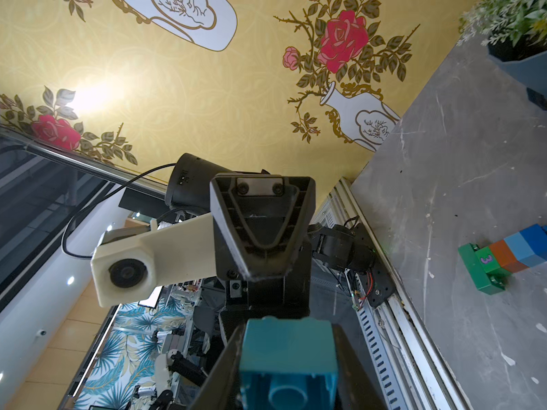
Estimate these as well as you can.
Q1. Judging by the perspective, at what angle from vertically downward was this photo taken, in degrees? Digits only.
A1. 71

